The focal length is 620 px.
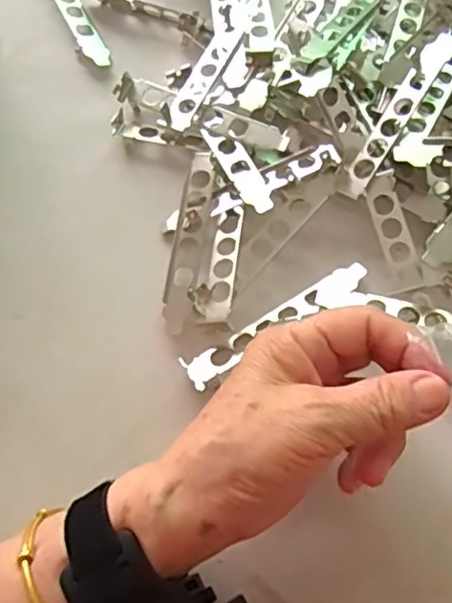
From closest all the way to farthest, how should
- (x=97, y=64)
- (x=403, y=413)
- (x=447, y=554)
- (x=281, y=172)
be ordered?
(x=403, y=413) < (x=447, y=554) < (x=281, y=172) < (x=97, y=64)

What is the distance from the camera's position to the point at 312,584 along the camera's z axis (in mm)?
328

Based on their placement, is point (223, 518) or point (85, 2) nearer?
point (223, 518)

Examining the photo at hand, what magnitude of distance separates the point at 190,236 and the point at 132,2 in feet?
0.60

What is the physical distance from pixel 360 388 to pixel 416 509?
0.339 feet

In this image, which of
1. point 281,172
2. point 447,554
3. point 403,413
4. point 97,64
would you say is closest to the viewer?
point 403,413

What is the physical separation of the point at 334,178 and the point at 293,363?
141 mm

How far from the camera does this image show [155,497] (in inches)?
10.69

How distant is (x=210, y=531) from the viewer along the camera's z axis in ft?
0.89

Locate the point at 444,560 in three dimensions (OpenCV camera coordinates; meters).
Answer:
(0.114, 0.133, 0.326)

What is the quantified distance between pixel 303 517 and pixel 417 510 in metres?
0.06

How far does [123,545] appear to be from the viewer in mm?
274

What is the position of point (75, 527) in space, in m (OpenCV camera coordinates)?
(-0.065, 0.098, 0.286)

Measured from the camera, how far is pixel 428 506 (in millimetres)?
332

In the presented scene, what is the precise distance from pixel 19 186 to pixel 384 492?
29.0 cm

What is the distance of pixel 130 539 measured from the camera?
275mm

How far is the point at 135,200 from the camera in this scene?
401mm

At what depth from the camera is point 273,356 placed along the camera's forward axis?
0.28 meters

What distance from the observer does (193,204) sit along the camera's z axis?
383 mm

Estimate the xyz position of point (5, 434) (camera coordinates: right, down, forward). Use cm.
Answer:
(-12.6, 7.5, 37.3)

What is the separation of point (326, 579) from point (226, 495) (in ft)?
0.34

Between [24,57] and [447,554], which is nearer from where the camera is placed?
[447,554]

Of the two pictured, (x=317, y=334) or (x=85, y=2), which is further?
(x=85, y=2)
